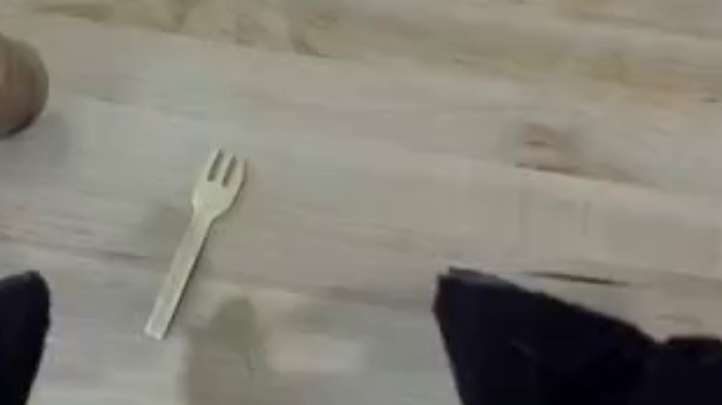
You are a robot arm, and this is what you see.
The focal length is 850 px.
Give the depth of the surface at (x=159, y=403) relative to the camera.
about 45.7 centimeters
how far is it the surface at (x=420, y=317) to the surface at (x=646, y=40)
about 20.8 centimeters
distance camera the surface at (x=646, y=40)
about 52.4 centimeters
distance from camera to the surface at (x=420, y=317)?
about 48.2 centimeters
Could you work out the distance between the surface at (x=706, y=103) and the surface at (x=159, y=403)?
about 35.4 centimeters
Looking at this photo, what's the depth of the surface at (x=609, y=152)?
about 51.1 centimeters
